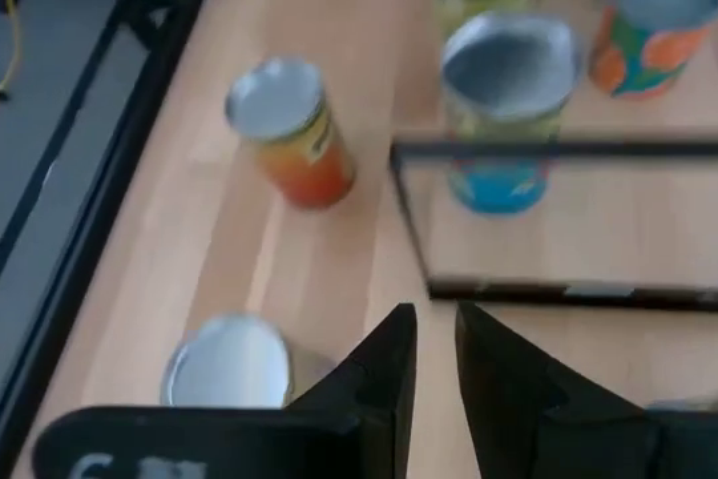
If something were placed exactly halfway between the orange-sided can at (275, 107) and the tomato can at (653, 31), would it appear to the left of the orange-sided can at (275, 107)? no
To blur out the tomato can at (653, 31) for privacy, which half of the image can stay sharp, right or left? left
